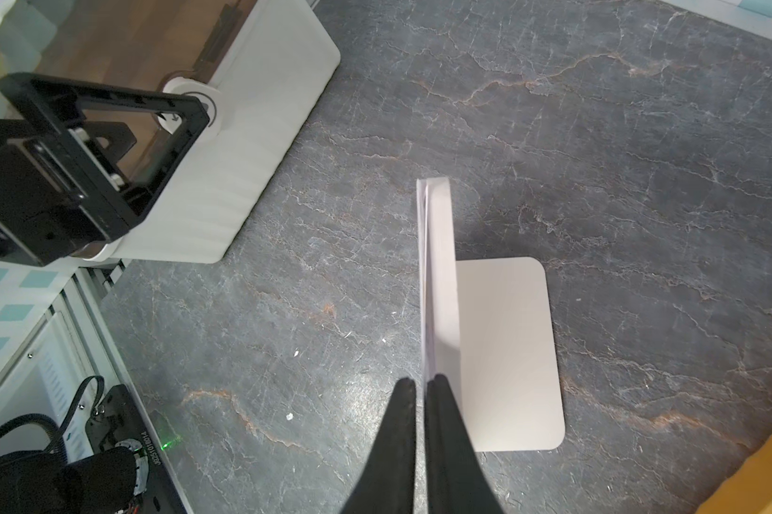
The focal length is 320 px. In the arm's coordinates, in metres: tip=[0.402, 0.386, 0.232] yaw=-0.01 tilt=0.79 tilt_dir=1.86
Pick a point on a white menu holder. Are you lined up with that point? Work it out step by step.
White menu holder: pixel (511, 341)
Going straight down, the gripper lands at: (488, 350)
Error right in the image ~ 0.021 m
Error up in the image ~ 0.008 m
Image right, in the arm's axes = (cos(yaw), sin(yaw)) = (cos(-0.01), sin(-0.01)) = (1.000, -0.010)
Image up, in the arm's axes = (-sin(yaw), cos(yaw)) = (0.010, 1.000)
Move = error right * image right + error up * image up = 0.021 * (1.000, -0.010) + 0.008 * (0.010, 1.000) = (0.021, 0.008) m
Goal = tip + move = (0.402, 0.386) + (0.021, 0.008) = (0.423, 0.394) m
Length of the move = sqrt(0.021**2 + 0.008**2) = 0.022 m
Lined up (within 0.02 m)? 0.022 >= 0.02, so no
